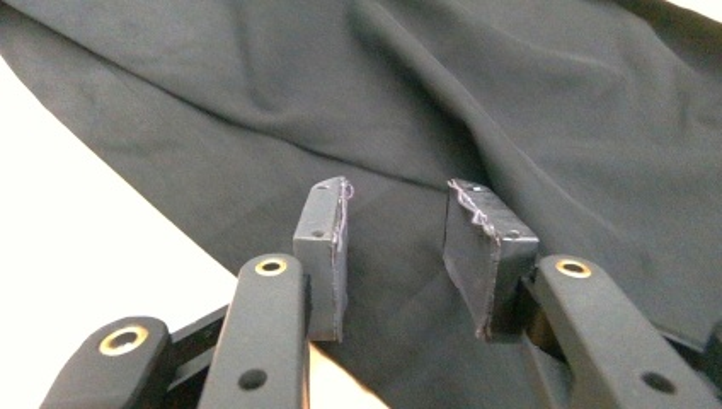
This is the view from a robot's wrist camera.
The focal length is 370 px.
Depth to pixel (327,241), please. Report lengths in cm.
7.4 centimeters

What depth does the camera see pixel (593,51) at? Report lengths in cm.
20.9 centimeters

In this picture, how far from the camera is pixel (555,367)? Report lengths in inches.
2.5 inches

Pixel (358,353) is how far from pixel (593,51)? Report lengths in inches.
8.2 inches

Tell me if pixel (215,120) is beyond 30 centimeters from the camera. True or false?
False

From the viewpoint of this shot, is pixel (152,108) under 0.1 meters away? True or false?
False

